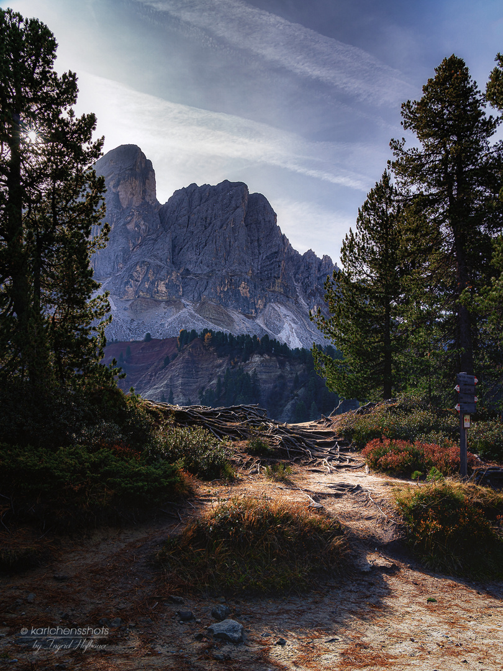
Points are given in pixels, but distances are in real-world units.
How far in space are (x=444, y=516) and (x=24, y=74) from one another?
13.6 metres

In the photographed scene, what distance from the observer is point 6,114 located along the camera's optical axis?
27.1ft

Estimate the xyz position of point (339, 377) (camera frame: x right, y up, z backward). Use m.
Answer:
(4.73, -2.26, -18.95)

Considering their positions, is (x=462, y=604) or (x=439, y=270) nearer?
(x=462, y=604)

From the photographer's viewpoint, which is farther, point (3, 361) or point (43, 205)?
point (43, 205)

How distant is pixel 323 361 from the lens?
65.0 feet

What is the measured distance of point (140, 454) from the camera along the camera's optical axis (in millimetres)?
7461

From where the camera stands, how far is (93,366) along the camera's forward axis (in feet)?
32.7

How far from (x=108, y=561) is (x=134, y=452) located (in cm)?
276

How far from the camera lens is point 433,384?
16.0 m

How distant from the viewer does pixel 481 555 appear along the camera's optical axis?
602 cm

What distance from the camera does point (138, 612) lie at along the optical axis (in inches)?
147

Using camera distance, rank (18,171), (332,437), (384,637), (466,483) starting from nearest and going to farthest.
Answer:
1. (384,637)
2. (466,483)
3. (18,171)
4. (332,437)

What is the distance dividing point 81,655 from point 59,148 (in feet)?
36.3

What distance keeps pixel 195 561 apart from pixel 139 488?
1709mm

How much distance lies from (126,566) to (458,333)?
15.1 metres

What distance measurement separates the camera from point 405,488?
296 inches

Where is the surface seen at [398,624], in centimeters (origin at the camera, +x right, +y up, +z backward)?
(170, -333, -406)

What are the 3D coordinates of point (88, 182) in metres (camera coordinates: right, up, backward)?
(-4.81, 4.51, -10.38)

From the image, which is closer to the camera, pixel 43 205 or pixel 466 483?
pixel 466 483

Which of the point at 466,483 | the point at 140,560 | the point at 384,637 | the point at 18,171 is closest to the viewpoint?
the point at 384,637

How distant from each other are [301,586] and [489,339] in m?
13.6

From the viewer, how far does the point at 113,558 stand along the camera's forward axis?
4711 mm
